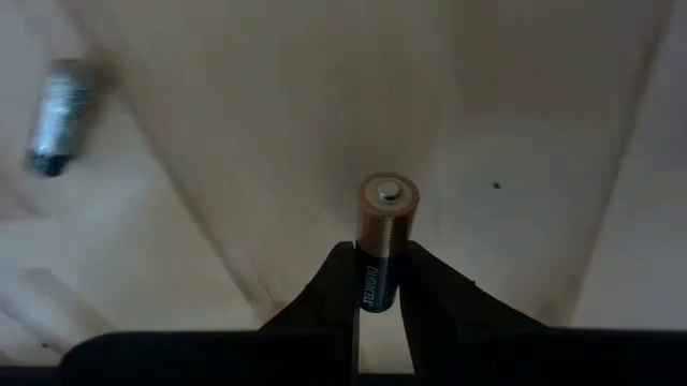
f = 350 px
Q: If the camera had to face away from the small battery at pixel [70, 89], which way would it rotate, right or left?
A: right
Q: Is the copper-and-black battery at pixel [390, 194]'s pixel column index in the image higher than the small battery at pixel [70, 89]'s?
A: yes
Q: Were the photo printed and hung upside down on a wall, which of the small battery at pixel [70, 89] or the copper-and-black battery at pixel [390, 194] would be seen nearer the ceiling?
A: the copper-and-black battery
